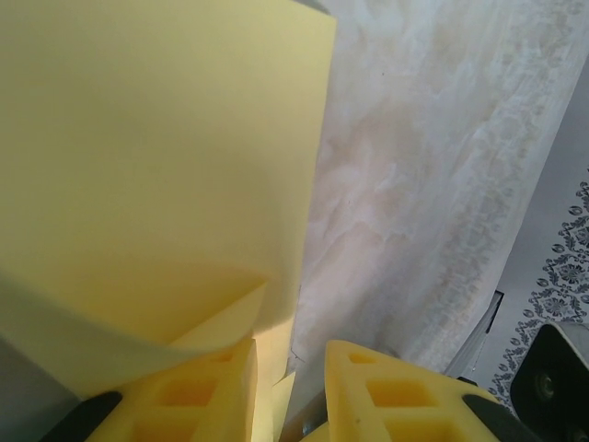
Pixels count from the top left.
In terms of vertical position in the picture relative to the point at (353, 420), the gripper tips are further up.
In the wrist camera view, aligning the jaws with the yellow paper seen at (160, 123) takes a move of 0.021 m left and 0.061 m up.
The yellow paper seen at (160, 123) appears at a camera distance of 0.057 m.
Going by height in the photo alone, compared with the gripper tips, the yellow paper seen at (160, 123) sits higher.
